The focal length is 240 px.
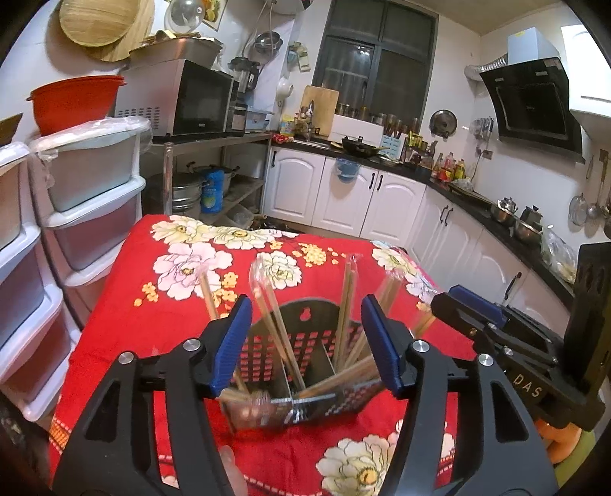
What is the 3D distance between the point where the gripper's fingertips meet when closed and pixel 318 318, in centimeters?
11.1

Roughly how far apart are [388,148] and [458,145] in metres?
0.759

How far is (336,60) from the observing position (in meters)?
1.845

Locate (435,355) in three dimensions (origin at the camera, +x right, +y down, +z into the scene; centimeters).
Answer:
(4.5, 3.8, 6.6)

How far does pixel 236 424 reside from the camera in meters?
0.194

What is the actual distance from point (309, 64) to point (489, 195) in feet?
6.461

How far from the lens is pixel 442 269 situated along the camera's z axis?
4.061ft

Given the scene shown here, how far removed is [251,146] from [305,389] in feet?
5.648

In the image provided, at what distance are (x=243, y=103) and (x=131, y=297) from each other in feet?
3.542

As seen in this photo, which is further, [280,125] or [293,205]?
[280,125]

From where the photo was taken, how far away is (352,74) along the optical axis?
6.181 feet

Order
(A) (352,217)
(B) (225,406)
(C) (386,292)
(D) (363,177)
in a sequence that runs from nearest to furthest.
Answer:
(B) (225,406)
(C) (386,292)
(D) (363,177)
(A) (352,217)

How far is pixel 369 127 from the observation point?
1.965 meters

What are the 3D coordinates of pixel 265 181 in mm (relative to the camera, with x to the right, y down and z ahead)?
(-303, -482, 1750)

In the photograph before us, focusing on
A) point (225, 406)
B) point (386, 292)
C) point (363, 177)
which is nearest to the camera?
point (225, 406)

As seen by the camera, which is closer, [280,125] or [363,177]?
[363,177]

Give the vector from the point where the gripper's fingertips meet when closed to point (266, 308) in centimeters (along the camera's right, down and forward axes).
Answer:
(-3.1, 1.8, 5.8)

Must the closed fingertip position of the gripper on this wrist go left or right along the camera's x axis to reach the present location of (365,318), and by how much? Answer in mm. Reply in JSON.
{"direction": "right", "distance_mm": 30}

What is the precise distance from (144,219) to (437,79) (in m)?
2.589

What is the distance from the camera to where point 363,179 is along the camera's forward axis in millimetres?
1676

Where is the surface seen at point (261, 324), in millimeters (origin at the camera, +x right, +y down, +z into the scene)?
(-42, 77, 214)

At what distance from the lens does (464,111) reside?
5.460 ft

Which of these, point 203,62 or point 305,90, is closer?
point 203,62

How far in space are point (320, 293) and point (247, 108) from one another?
1067mm

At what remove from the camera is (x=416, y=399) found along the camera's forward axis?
4.9 cm

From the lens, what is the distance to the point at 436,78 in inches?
63.89

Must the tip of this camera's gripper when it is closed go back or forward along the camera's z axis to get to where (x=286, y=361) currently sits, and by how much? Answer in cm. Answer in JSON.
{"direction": "forward", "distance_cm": 8.8}
